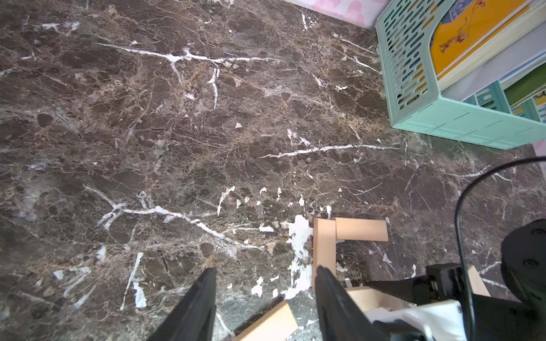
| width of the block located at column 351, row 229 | 2.8 cm |
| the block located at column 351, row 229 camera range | 27.8 cm |
